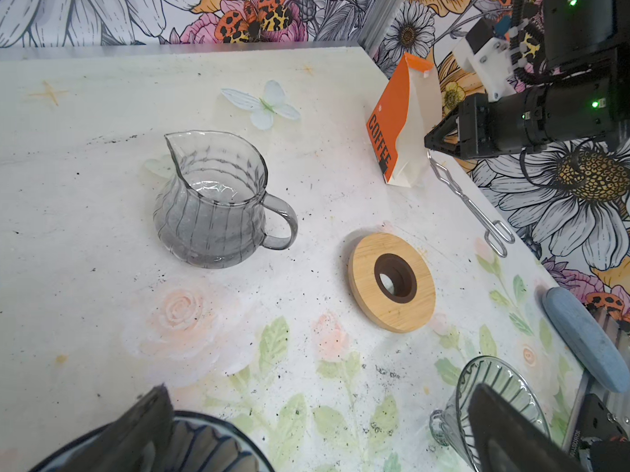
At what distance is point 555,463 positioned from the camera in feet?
0.206

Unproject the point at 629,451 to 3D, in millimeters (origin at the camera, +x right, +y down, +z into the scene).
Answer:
(360, 230, 341)

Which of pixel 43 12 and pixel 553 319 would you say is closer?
pixel 43 12

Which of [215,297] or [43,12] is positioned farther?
[43,12]

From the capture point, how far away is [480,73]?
1.147 ft

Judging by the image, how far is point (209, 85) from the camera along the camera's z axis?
1.435ft

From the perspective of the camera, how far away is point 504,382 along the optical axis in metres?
0.302

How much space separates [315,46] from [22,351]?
0.646 metres

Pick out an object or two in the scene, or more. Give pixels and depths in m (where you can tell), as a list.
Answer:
- counter [41, 159]: 0.302 m
- ring [413, 308]

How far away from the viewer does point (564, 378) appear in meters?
0.446

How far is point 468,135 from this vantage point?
1.116ft

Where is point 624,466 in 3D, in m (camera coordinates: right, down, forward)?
(0.349, 0.242, 0.336)

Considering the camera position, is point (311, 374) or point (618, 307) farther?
point (618, 307)

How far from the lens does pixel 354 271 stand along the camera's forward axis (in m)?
0.353

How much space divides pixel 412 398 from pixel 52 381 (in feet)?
1.073

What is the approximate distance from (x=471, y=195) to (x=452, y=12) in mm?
344

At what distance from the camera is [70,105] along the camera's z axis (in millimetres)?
339

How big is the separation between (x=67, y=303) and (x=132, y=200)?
107 mm
